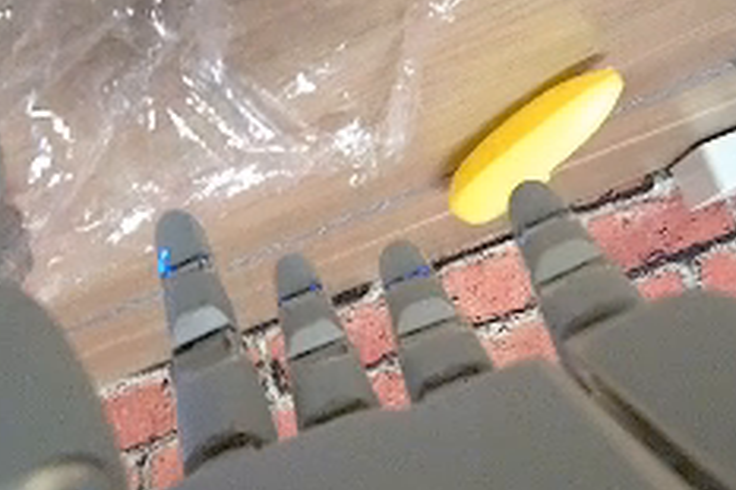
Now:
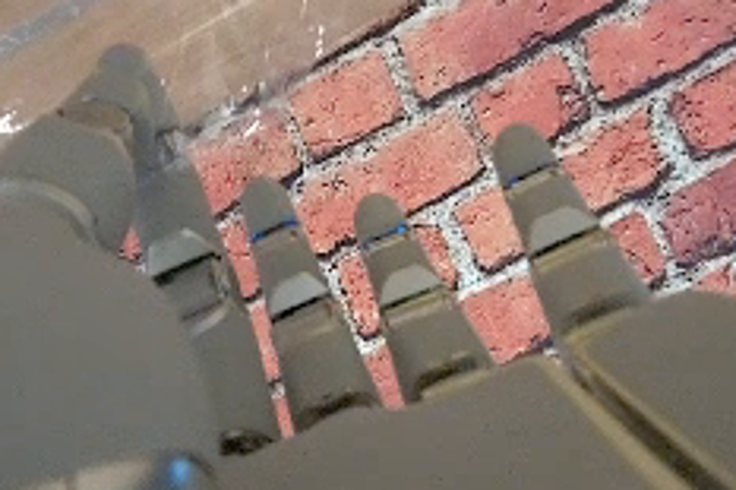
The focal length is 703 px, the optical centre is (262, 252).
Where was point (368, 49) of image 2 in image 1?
[509, 246]
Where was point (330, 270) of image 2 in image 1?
hidden
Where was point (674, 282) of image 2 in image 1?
out of view
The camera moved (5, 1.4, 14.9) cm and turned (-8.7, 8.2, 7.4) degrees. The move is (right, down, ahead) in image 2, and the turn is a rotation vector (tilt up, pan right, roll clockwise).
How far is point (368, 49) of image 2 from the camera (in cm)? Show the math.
In image 1: (509, 246)
Lens distortion: small, but non-square pixels can throw off triangulation
Depth by eye ≈ 58.6 cm
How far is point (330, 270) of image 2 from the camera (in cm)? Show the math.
In image 1: hidden, so can't triangulate
Depth by eye ≈ 58.5 cm
